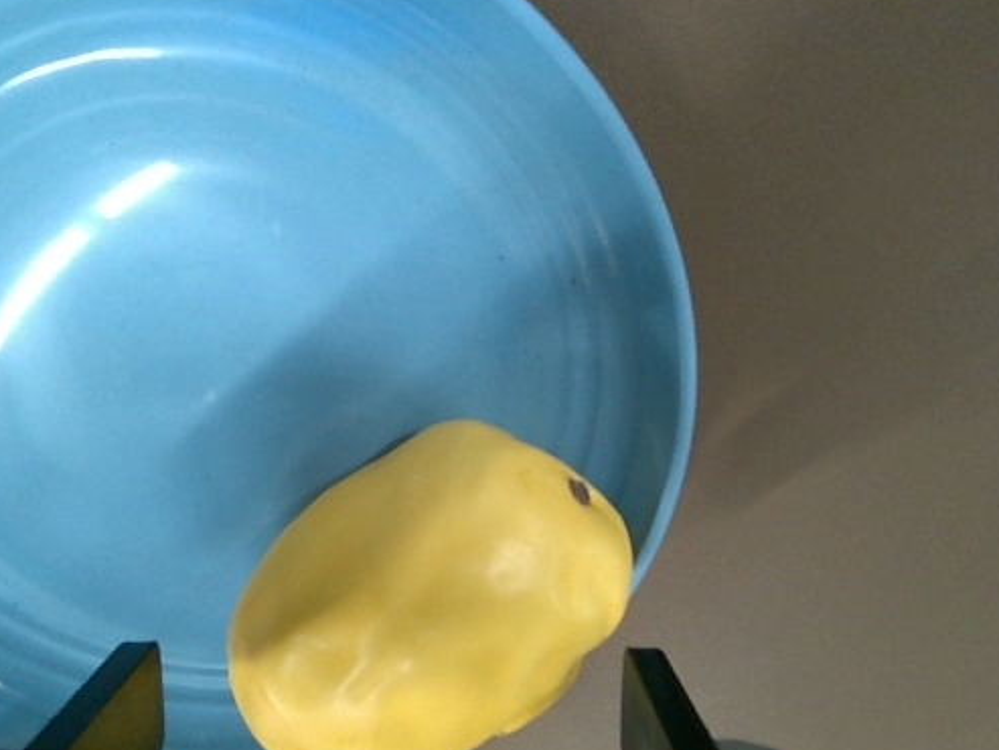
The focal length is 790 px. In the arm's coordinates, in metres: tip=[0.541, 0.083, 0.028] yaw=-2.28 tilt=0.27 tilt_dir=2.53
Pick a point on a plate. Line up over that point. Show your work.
Plate: at (205, 191)
Going straight down, the gripper lands at: (399, 663)
Offset right in the picture ≈ -0.036 m
Offset up in the picture ≈ 0.093 m
Picture right, in the arm's axes = (cos(yaw), sin(yaw)) = (cos(-2.28), sin(-2.28)) = (-0.651, -0.759)
Picture up, in the arm's axes = (-sin(yaw), cos(yaw)) = (0.759, -0.651)
Move = offset right · picture right + offset up · picture up = -0.036 · (-0.651, -0.759) + 0.093 · (0.759, -0.651) = (0.094, -0.033) m
New position = tip + move = (0.541, 0.083) + (0.094, -0.033) = (0.635, 0.050) m
Length of the move = √(0.094² + (-0.033)²) = 0.100 m
Already lined up (within 0.02 m)? 0.100 ≥ 0.02, so no
